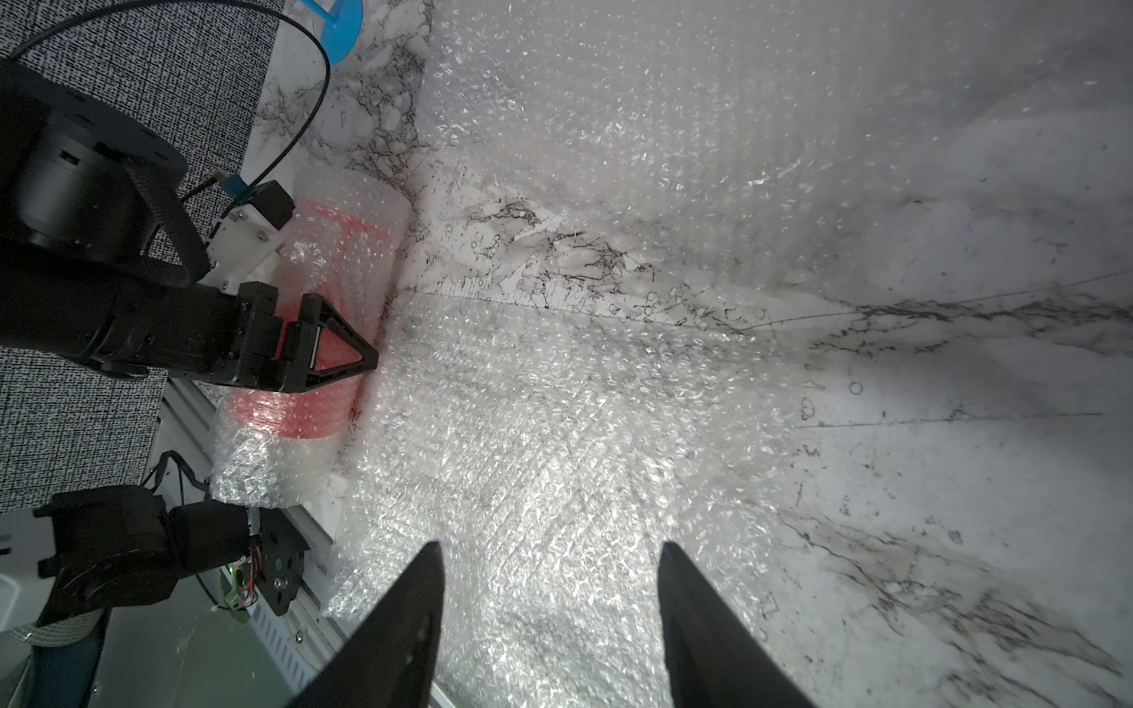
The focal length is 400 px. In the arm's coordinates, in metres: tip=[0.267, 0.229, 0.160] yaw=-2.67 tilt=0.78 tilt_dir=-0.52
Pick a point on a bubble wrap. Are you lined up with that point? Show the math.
Bubble wrap: at (560, 438)
Spot straight below the gripper: (680, 480)
Gap right in the picture ≈ -0.076 m
Gap up in the picture ≈ 0.020 m
Picture right, in the arm's axes = (cos(yaw), sin(yaw)) = (cos(-2.67), sin(-2.67)) = (-0.891, -0.454)
Picture up, in the arm's axes = (-sin(yaw), cos(yaw)) = (0.454, -0.891)
Move = gap right · picture right + gap up · picture up = -0.076 · (-0.891, -0.454) + 0.020 · (0.454, -0.891) = (0.077, 0.017) m
Goal = tip + move = (0.267, 0.229) + (0.077, 0.017) = (0.344, 0.246) m
Length of the move = √(0.077² + 0.017²) = 0.079 m
Lined up (within 0.02 m)? 0.079 ≥ 0.02, so no
